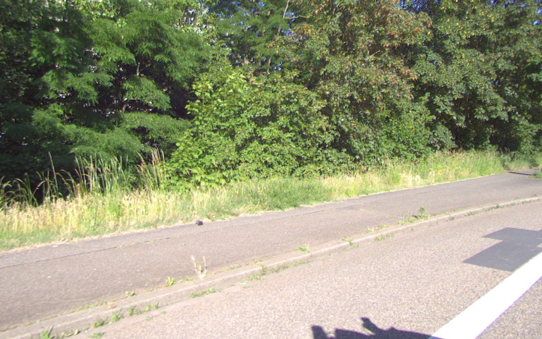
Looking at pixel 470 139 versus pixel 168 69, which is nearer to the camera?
pixel 168 69

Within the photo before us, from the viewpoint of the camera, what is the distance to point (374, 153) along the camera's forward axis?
17436mm

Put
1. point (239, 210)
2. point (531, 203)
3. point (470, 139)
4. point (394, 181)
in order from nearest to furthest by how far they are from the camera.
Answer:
point (239, 210), point (531, 203), point (394, 181), point (470, 139)

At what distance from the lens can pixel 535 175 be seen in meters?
20.9

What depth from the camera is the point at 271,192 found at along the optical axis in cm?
989

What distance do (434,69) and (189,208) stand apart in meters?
18.0

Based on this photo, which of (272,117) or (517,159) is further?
(517,159)

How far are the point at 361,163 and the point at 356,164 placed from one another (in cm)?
74

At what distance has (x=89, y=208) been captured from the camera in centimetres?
687

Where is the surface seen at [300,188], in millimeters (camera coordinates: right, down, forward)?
(696, 433, 10738)

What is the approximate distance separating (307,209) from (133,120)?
38.9 ft

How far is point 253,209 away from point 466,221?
4.21 m

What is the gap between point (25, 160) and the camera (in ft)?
45.7

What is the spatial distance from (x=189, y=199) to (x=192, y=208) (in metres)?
0.47

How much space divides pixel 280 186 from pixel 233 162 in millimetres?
2718

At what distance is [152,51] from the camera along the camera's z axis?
19.5 m

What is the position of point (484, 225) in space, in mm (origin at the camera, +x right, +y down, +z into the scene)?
(3960, 996, 8792)

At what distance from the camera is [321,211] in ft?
30.5

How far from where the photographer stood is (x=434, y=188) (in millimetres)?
14462

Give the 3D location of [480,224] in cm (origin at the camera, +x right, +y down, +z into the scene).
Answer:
(395, 98, 893)

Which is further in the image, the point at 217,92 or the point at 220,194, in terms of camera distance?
the point at 217,92

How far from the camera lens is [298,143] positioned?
13.9m

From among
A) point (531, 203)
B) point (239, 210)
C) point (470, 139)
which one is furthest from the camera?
point (470, 139)
